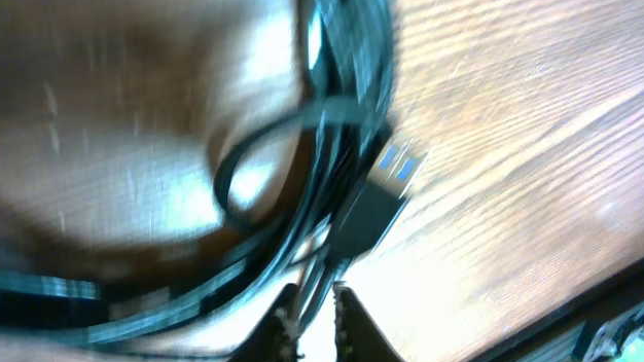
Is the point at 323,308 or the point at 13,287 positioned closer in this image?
the point at 13,287

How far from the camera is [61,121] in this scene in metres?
0.088

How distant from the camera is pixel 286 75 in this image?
10.5 cm

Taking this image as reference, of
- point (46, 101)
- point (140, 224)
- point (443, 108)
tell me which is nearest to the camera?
point (46, 101)

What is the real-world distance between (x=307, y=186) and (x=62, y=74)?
0.078 meters

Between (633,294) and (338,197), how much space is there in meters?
0.324

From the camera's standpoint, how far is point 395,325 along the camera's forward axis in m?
0.202

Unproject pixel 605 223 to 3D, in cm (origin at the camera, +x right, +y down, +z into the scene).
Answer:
(21.0, 3.2, 24.5)

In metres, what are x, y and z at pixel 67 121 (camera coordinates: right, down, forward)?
(-0.068, -0.016, 0.089)

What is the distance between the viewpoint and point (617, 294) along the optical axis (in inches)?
11.50

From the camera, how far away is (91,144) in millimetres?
94

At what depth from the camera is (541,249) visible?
22.7 cm

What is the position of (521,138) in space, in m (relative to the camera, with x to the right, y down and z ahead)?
(0.097, -0.021, 0.163)

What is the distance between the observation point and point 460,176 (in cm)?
15.9

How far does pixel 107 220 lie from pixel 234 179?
4.1cm

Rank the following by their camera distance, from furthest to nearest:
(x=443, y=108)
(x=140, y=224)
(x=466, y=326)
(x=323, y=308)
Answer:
(x=466, y=326)
(x=323, y=308)
(x=443, y=108)
(x=140, y=224)

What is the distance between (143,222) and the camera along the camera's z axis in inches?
4.36

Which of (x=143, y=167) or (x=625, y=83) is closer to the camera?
(x=143, y=167)

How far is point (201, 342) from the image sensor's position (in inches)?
5.83

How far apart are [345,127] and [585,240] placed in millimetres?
238

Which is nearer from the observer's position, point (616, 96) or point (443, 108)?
point (443, 108)

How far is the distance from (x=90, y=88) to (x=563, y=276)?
12.71 inches

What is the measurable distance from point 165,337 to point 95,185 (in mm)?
75
